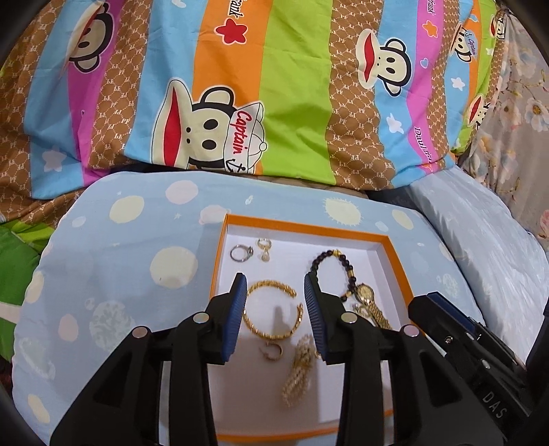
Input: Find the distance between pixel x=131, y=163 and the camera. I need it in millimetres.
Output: about 314 millimetres
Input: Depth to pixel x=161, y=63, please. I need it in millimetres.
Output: about 252 millimetres
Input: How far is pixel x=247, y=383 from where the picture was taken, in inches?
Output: about 5.1 inches
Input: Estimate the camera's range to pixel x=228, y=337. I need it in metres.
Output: about 0.072 metres
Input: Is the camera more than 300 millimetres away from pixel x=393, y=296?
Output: nope
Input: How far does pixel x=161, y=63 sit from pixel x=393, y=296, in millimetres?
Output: about 507 millimetres
